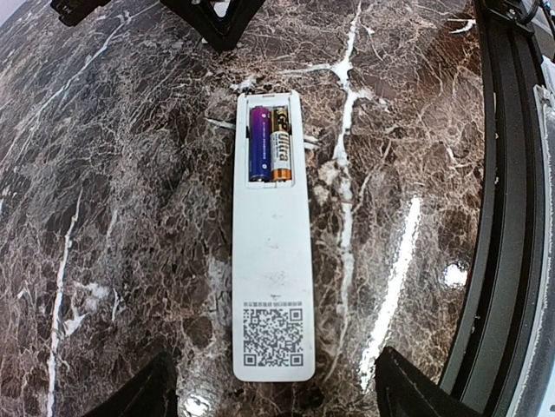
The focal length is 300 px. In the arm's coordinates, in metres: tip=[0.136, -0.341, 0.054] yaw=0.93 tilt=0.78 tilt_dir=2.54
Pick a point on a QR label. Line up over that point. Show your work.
QR label: at (272, 330)
Spot straight below the gripper: (279, 358)
Gap right in the picture ≈ -0.003 m
Gap up in the picture ≈ 0.013 m
Picture right, in the arm's axes = (cos(yaw), sin(yaw)) = (cos(0.93), sin(0.93)) = (0.598, 0.802)
Picture up, in the arm's axes = (-sin(yaw), cos(yaw)) = (-0.802, 0.598)
Move = gap right × picture right + gap up × picture up = -0.003 × (0.598, 0.802) + 0.013 × (-0.802, 0.598) = (-0.012, 0.005) m
Goal = tip + move = (0.136, -0.341) + (-0.012, 0.005) = (0.124, -0.336) m
Length of the move = √((-0.012)² + 0.005²) = 0.013 m
Lined up before the move (within 0.02 m)? 0.013 < 0.02, so yes
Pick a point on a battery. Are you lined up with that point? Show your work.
Battery: at (280, 139)
Spot straight below the gripper: (279, 358)
Gap right in the picture ≈ 0.002 m
Gap up in the picture ≈ 0.104 m
Picture right, in the arm's axes = (cos(yaw), sin(yaw)) = (cos(0.93), sin(0.93)) = (0.598, 0.802)
Picture up, in the arm's axes = (-sin(yaw), cos(yaw)) = (-0.802, 0.598)
Move = gap right × picture right + gap up × picture up = 0.002 × (0.598, 0.802) + 0.104 × (-0.802, 0.598) = (-0.082, 0.064) m
Goal = tip + move = (0.136, -0.341) + (-0.082, 0.064) = (0.054, -0.277) m
Length of the move = √((-0.082)² + 0.064²) = 0.104 m
Lined up (within 0.02 m)? 0.104 ≥ 0.02, so no
